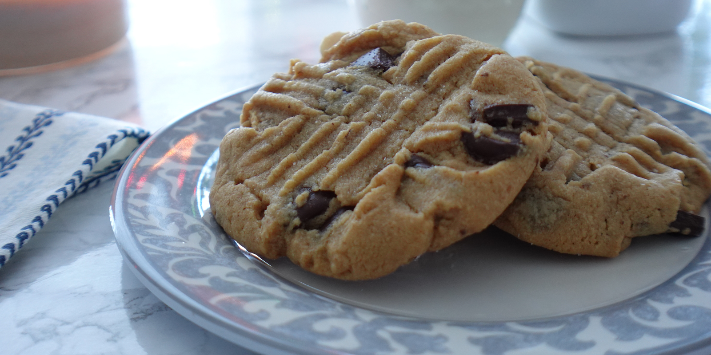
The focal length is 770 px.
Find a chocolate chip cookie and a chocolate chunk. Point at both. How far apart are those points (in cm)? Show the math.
Chocolate chip cookie: pixel (380, 151), depth ≈ 17.3 cm
Chocolate chunk: pixel (491, 147), depth ≈ 16.4 cm
Gap across the image ≈ 2.3 cm
Depth gap = 17.3 − 16.4 = 0.9 cm
Distance = √(gap across the image² + depth gap²) = √(2.3² + 0.9²) = 2.5 cm
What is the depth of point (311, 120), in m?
0.19
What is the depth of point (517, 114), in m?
0.17
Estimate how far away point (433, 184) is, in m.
0.16
